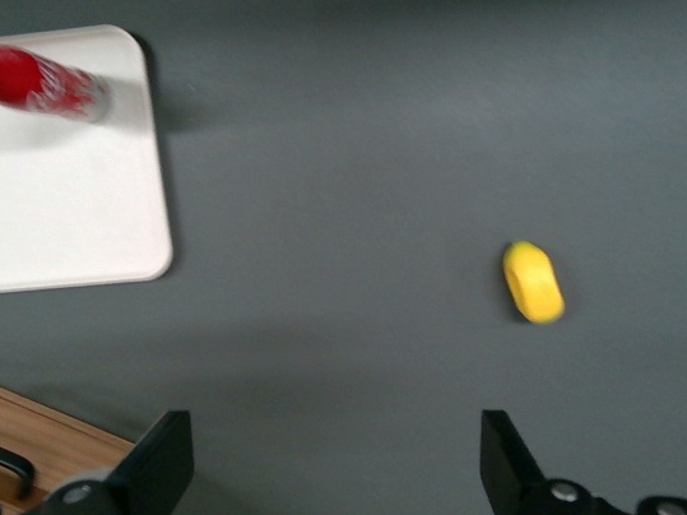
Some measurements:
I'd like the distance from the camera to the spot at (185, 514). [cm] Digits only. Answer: 58.8
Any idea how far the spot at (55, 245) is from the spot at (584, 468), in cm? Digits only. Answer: 64.5
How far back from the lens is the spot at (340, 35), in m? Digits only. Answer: 0.499
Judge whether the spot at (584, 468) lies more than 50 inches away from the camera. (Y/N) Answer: N
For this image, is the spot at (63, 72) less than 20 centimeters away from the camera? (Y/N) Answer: N
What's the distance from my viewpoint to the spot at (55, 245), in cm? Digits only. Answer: 55.2
